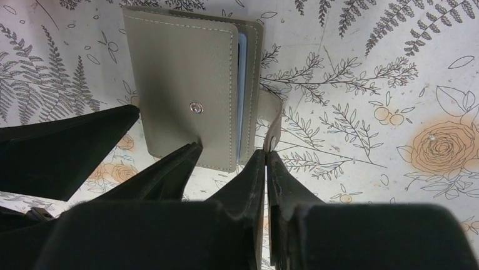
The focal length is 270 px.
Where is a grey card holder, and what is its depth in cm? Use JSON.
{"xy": [182, 42], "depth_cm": 14.7}
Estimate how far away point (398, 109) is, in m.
0.167
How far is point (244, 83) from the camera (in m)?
0.162
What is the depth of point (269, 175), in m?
0.109
